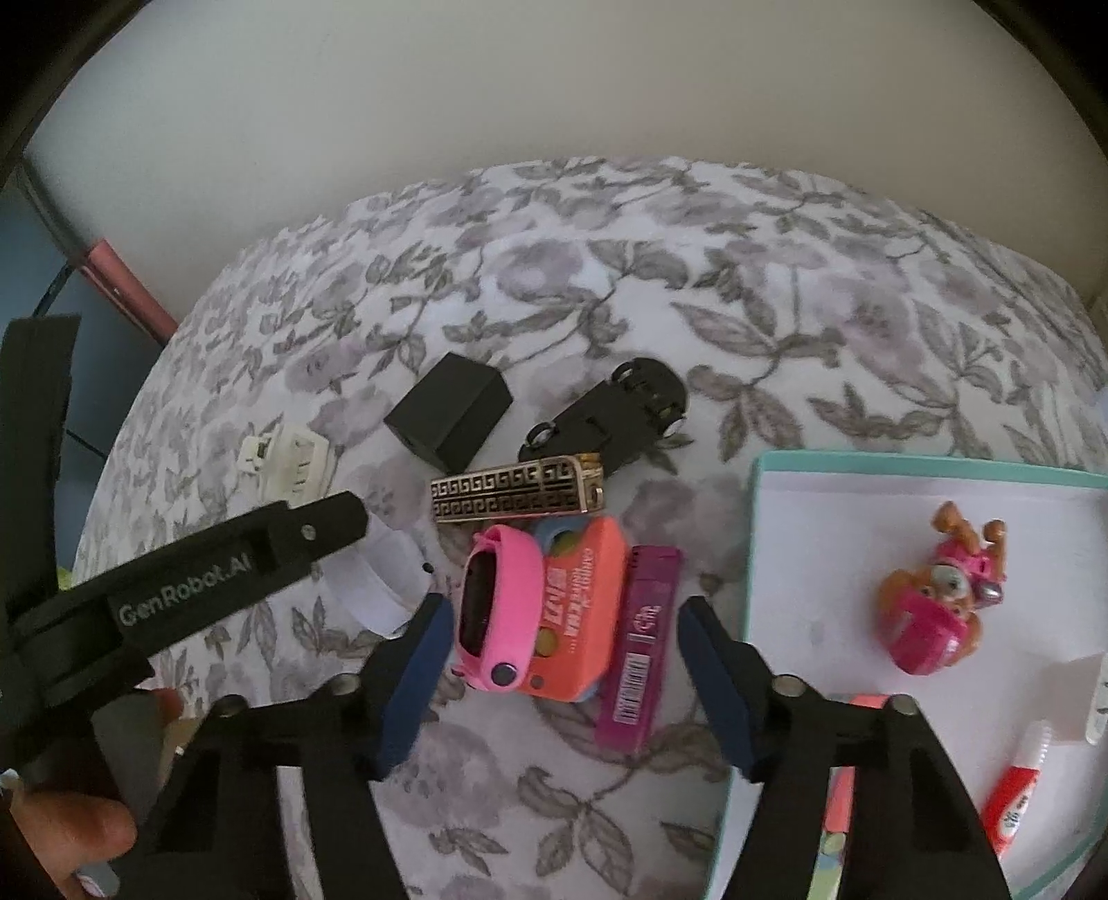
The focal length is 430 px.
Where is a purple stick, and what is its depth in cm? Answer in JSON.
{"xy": [638, 644], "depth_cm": 14.4}
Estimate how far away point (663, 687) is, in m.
0.144
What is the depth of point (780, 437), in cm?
17.2
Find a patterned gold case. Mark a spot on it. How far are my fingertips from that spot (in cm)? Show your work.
Where the fingertips would meet: pixel (565, 605), depth ≈ 12.9 cm
Patterned gold case: pixel (516, 489), depth ≈ 15.4 cm
Forward = object depth − fingertip depth = 15.4 − 12.9 = 2.5 cm
Right of the fingertips ≈ -1.7 cm
Down from the fingertips ≈ -3.6 cm
Straight-line distance = √(forward² + right² + down²) = √(2.5² + (-1.7)² + (-3.6)²) = 4.7 cm
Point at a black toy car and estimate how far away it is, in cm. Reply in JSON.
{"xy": [617, 409], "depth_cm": 16.8}
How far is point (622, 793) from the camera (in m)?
0.130
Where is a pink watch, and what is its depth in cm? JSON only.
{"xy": [496, 617], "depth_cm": 12.4}
